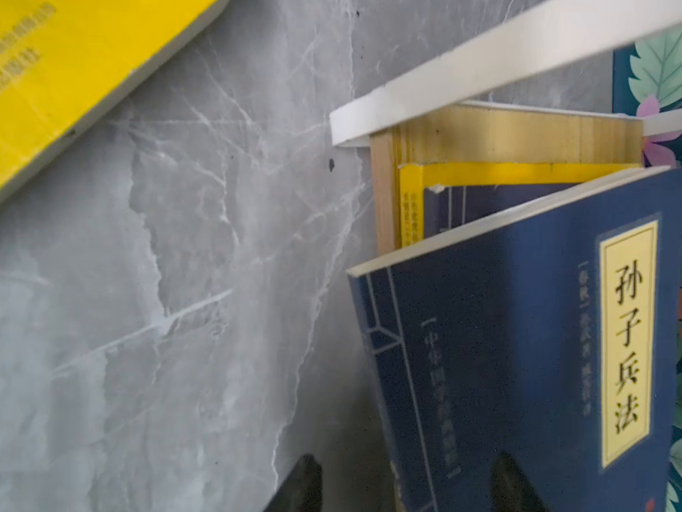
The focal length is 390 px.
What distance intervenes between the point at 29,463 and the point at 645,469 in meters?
0.227

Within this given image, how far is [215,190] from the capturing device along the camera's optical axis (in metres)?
0.140

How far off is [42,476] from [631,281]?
0.200 meters

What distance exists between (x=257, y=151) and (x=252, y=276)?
0.139 feet

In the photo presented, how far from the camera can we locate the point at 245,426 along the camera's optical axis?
153 mm

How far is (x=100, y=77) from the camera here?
0.347ft

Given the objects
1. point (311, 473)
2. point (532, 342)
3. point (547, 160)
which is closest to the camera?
point (311, 473)

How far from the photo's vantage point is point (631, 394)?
14.2 cm

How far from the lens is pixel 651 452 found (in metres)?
0.155

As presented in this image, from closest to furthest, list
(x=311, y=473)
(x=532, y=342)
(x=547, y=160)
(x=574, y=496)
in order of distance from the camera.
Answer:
(x=311, y=473) → (x=532, y=342) → (x=574, y=496) → (x=547, y=160)

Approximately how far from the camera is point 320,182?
157 millimetres

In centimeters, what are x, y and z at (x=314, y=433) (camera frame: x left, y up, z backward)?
(0.9, -7.0, -16.7)

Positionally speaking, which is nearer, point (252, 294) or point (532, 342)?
point (532, 342)

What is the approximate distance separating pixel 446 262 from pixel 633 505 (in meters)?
0.157

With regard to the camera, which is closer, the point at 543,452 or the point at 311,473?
the point at 311,473

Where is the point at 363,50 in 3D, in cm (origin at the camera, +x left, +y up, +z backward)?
(-1.0, 8.0, -16.0)

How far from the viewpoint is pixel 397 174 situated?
12.8 cm

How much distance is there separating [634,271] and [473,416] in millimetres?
84

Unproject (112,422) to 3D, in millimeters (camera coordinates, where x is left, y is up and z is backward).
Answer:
(69, -48, -133)

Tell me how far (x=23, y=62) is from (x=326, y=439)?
0.492 ft

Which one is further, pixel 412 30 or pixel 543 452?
pixel 412 30

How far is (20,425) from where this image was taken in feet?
0.404

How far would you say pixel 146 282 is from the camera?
133 millimetres
